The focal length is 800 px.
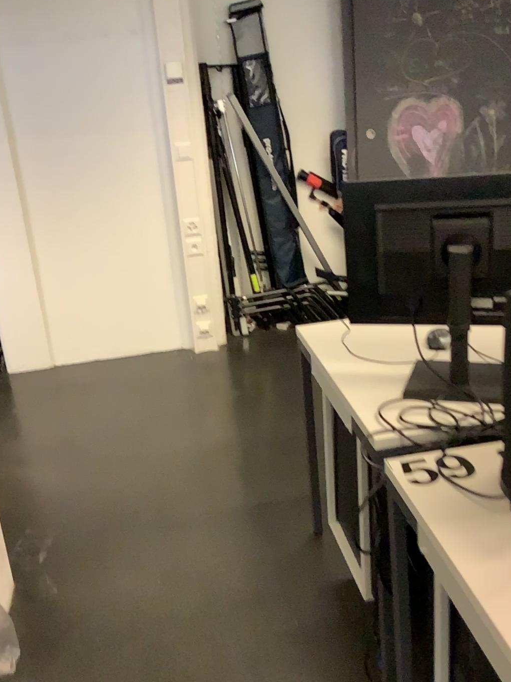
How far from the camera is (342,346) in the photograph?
225 centimetres

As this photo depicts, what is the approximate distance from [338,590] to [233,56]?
9.89ft

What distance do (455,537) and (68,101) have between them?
3290 millimetres

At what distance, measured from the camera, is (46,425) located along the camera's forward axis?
12.0 ft

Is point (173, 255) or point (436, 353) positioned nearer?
point (436, 353)

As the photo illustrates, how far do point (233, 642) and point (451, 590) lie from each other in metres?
1.08

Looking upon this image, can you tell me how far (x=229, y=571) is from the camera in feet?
8.24

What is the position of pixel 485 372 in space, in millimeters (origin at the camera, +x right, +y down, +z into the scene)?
(598, 81, 2076)

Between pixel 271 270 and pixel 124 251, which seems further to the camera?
pixel 271 270

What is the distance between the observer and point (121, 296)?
435 centimetres

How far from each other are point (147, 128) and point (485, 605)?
3.35 m

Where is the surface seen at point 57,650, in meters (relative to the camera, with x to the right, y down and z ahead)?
(-0.55, 0.86, 2.23)

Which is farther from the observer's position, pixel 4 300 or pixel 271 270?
pixel 271 270

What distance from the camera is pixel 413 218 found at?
1.84m

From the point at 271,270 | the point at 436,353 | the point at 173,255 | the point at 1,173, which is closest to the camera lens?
the point at 436,353

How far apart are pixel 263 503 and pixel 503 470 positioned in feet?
5.19

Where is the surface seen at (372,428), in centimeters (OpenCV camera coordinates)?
(26, 19, 175)

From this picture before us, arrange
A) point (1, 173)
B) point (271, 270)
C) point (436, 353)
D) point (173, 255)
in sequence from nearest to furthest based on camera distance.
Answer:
point (436, 353) < point (1, 173) < point (173, 255) < point (271, 270)

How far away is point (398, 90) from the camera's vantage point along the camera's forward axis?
4241mm

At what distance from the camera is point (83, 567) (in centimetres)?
259

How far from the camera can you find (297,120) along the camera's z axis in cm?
451

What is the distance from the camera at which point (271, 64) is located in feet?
14.4

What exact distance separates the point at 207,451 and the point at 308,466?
76 cm
